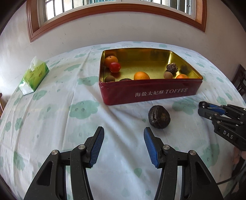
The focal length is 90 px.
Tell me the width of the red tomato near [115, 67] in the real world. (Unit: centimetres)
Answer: 2.9 centimeters
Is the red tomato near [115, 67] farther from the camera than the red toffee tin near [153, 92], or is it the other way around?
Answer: the red tomato
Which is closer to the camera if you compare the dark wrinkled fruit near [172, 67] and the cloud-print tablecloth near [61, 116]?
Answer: the cloud-print tablecloth
